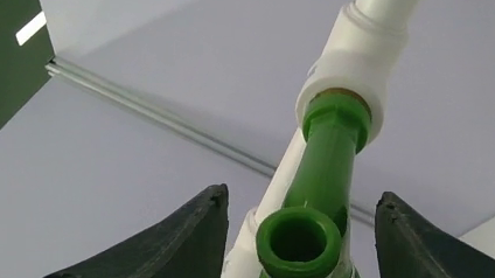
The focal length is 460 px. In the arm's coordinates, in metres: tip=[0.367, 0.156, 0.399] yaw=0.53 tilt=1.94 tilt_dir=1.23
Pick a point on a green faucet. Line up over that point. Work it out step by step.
Green faucet: pixel (313, 264)
Where the gripper would land: (299, 203)
Offset right in the image ≈ -0.011 m (measured in the arm's xy plane; from this camera angle, the point appears right of the landing spot)
Offset up in the image ≈ -0.025 m
Image right, in the arm's axes = (cos(yaw), sin(yaw)) = (cos(0.53), sin(0.53)) = (0.863, 0.506)
Image up, in the arm's axes = (-sin(yaw), cos(yaw)) = (-0.506, 0.863)
Move = offset right × image right + offset up × image up = -0.011 × (0.863, 0.506) + (-0.025) × (-0.506, 0.863) = (0.003, -0.027) m
New position = tip + move = (0.367, 0.156) + (0.003, -0.027) = (0.370, 0.129) m
Length of the move = √(0.003² + (-0.027)²) = 0.027 m
Already lined up (within 0.02 m)? 0.027 ≥ 0.02, so no
